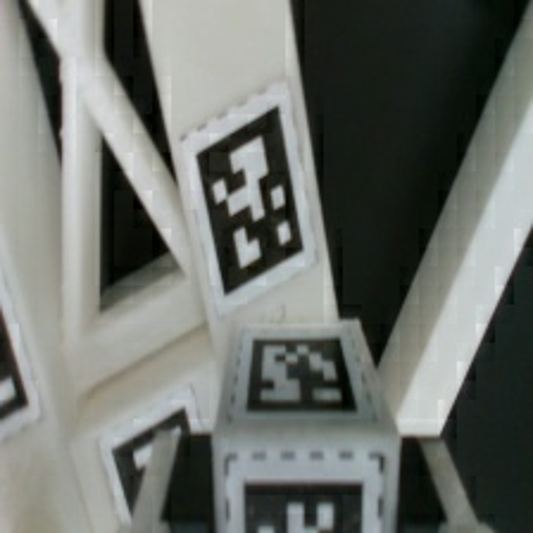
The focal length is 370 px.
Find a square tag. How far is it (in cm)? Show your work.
Pixel: (251, 205)
Endpoints: (194, 208), (304, 189)
Size in the image = √((304 - 194)² + (208 - 189)²) = 112 px
Physical size ≈ 4.0 cm
Depth = focal length × physical size / size in the image = 370 × 4.0 / 112 = 13.2 cm
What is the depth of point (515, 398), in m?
0.21
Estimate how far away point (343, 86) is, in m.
0.18
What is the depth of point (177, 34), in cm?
12.9
